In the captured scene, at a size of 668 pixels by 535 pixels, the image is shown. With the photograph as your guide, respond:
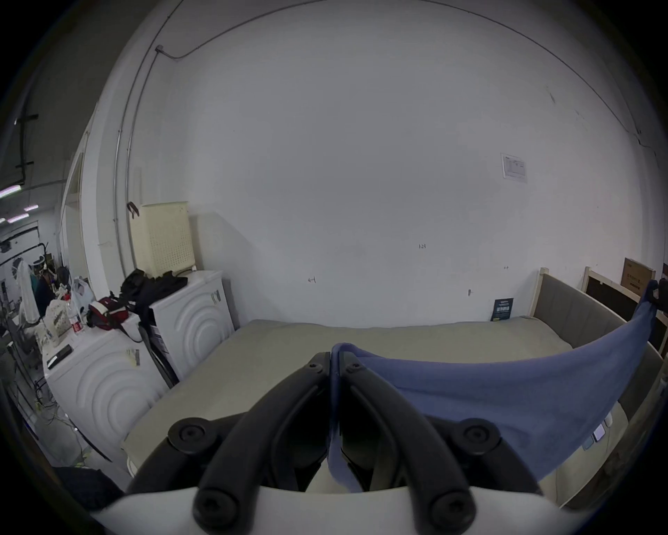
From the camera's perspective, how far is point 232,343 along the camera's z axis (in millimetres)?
943

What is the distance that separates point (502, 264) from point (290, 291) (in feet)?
4.506

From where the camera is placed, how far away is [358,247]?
3.569 feet

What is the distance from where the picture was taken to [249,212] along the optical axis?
1.147m

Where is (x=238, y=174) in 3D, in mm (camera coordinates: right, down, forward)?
(-617, -605, 1092)

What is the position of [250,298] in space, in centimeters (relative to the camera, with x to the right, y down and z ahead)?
(-59.4, 21.5, 131.5)

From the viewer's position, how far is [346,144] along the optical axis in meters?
0.944

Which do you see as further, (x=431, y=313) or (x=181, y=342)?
(x=431, y=313)

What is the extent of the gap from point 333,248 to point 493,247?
0.977 meters

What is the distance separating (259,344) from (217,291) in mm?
460

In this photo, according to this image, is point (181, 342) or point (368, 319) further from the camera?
point (368, 319)

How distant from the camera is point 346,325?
1.221 meters

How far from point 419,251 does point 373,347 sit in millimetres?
573

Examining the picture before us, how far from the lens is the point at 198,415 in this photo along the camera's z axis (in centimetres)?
48.3

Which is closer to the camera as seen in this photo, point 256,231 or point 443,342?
point 443,342

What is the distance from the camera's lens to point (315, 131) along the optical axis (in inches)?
37.41

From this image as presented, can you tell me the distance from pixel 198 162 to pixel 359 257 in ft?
4.509

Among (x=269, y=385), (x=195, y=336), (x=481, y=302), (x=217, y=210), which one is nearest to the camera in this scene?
(x=269, y=385)

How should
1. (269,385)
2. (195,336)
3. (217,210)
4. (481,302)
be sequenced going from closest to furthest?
1. (269,385)
2. (195,336)
3. (481,302)
4. (217,210)

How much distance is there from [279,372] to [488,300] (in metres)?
1.287

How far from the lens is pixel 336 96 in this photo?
2.835ft

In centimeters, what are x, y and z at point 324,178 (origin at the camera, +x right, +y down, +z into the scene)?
(-5.7, -49.8, 101.9)

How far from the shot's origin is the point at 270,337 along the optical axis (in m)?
1.024
